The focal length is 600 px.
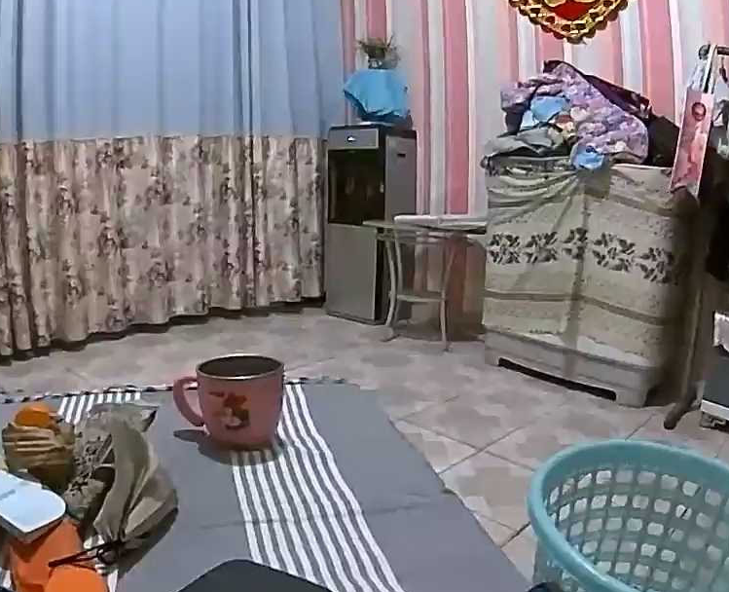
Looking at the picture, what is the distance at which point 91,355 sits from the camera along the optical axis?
2.40 metres

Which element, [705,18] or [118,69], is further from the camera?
[118,69]

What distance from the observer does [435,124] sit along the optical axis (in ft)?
10.06

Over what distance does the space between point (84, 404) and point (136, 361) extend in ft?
6.11

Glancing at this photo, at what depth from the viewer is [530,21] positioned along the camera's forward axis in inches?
102.05

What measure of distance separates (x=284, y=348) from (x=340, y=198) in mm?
997

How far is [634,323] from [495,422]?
25.94 inches

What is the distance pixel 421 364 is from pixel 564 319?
2.002 feet

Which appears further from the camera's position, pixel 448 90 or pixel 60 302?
pixel 448 90

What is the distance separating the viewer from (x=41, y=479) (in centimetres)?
37.4

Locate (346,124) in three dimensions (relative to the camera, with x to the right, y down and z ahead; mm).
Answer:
(-74, -960, 3259)

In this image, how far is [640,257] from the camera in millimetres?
1969

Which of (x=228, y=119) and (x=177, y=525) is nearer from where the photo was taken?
(x=177, y=525)

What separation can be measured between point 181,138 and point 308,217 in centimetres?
85.3

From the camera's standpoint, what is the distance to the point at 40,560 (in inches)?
12.00

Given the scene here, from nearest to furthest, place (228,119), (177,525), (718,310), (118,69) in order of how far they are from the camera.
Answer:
(177,525), (718,310), (118,69), (228,119)

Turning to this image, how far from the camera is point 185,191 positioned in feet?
9.23

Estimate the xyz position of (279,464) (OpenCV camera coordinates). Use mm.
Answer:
(-69, 139, 478)

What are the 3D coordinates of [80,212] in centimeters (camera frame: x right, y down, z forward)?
(-123.4, -41.0, 244.4)

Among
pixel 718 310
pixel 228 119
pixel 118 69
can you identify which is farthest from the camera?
pixel 228 119

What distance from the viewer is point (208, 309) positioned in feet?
9.87

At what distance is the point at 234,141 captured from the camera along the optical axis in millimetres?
2942

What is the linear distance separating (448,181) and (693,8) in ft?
5.10
